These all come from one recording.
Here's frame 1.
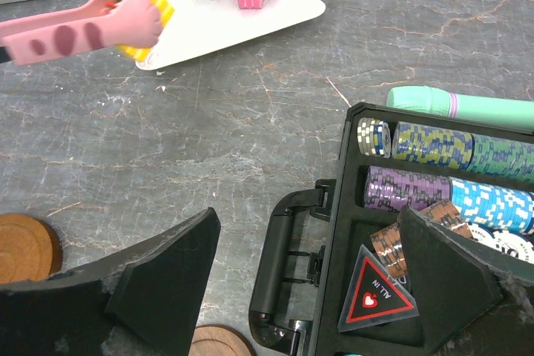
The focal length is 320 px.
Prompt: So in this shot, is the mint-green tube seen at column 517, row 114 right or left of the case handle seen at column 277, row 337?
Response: right

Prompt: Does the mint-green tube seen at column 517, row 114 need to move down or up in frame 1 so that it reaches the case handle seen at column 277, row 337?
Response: down

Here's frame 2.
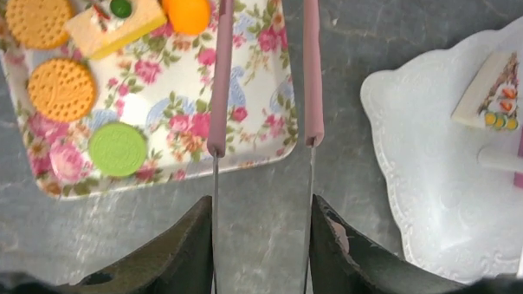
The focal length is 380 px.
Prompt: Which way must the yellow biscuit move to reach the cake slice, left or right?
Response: right

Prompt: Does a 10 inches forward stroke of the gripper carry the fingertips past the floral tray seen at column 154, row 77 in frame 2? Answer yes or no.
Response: yes

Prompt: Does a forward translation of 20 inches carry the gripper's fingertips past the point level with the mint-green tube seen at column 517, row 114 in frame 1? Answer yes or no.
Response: yes

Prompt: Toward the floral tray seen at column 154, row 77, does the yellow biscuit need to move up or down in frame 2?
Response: down

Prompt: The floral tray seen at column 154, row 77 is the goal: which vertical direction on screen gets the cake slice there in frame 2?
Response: down

